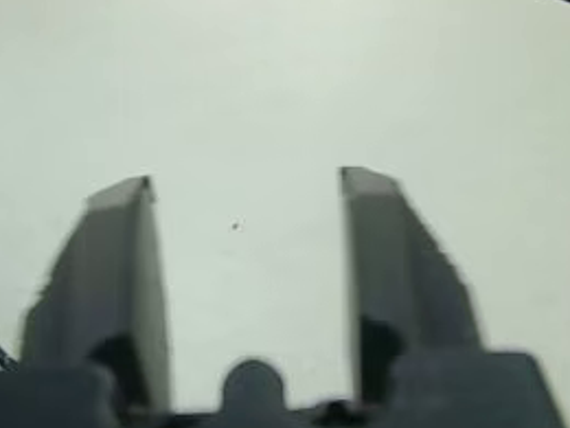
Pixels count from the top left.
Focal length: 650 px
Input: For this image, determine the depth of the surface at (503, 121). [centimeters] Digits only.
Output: 39.0
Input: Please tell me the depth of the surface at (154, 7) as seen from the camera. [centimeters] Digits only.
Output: 42.3
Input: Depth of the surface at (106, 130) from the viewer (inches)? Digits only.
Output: 12.3
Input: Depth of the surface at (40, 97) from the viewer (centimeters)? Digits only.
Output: 32.4
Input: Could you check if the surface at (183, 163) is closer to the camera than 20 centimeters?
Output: no
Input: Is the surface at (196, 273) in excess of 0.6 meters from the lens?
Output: no
